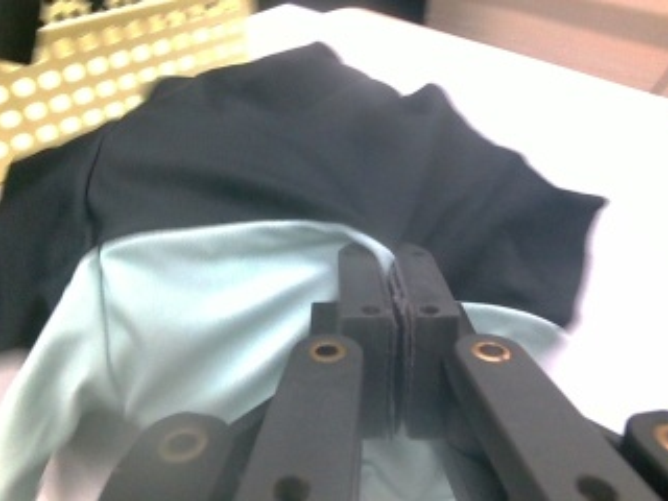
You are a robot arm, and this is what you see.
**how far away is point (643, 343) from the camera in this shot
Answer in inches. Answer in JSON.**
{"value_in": 7.4}

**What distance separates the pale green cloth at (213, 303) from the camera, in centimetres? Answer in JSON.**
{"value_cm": 13.8}

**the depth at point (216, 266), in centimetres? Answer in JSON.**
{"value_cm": 14.2}

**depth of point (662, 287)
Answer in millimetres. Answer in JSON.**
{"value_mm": 207}

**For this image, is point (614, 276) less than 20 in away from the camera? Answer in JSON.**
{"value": true}

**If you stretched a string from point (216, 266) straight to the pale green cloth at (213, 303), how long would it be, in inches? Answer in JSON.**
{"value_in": 0.5}

